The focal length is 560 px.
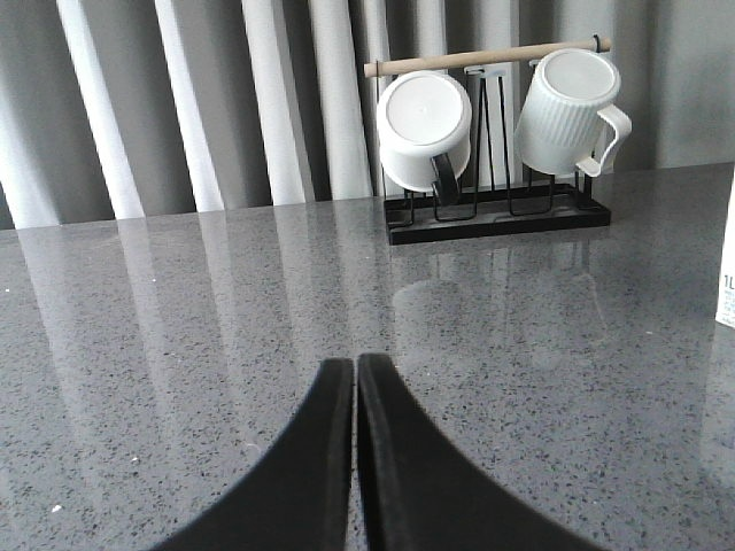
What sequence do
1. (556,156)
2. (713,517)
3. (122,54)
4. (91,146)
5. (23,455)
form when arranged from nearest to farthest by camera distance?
(713,517)
(23,455)
(556,156)
(122,54)
(91,146)

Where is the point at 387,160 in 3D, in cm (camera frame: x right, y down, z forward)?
(2.0, -8.9, 54.1)

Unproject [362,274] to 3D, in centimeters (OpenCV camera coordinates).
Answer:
(-0.4, 2.0, 50.3)

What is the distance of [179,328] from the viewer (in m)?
0.44

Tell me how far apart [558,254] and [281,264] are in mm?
257

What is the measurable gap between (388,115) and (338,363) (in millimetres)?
424

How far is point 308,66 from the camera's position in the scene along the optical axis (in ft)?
2.42

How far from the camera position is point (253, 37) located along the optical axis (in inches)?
27.62

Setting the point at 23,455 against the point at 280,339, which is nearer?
the point at 23,455

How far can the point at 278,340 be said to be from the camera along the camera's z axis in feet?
1.33

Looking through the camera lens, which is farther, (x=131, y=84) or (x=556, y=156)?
(x=131, y=84)

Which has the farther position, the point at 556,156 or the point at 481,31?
the point at 481,31

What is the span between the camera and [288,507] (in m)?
0.06

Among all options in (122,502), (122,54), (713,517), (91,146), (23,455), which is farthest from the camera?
(91,146)

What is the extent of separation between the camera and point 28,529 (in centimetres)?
26.0

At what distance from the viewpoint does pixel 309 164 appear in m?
0.76

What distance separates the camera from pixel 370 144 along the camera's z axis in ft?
2.44

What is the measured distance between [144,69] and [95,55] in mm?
56

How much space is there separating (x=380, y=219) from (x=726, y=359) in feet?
1.28

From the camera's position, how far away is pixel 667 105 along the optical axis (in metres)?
0.73

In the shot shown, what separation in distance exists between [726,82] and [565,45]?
28.8 centimetres

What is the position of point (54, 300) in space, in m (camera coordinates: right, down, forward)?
(-0.283, 0.043, 0.518)

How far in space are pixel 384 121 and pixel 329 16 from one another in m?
0.25
